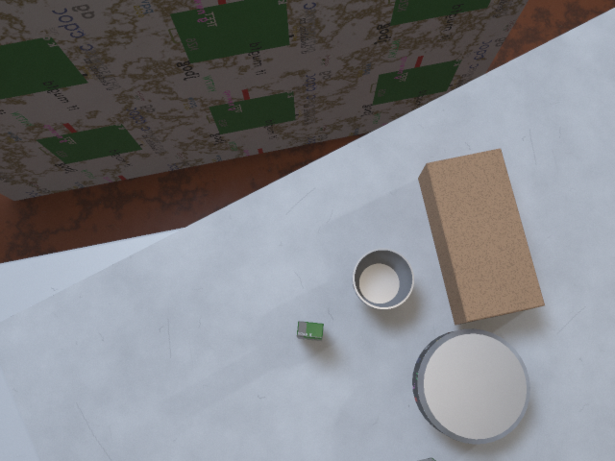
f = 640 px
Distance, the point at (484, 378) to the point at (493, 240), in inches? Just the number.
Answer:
4
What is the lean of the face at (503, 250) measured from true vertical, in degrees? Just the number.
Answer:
90
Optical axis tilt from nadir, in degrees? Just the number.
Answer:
12
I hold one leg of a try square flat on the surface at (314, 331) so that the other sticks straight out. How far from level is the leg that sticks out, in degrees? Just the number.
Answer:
89
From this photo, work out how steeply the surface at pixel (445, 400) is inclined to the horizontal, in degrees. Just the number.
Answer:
0
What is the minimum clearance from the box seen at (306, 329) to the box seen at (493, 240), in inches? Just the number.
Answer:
4
